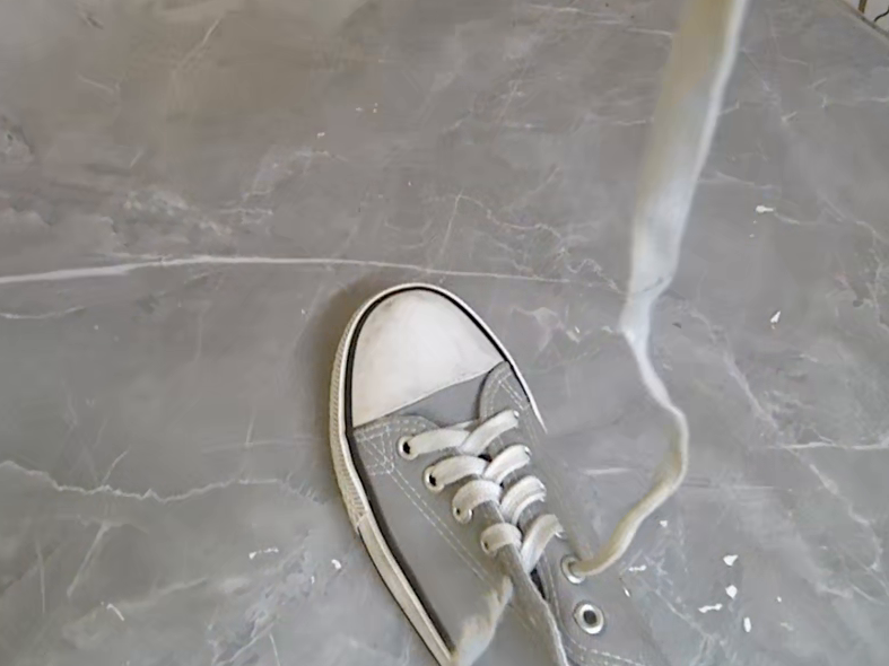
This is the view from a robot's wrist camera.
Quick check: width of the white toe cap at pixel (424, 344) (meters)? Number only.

0.059

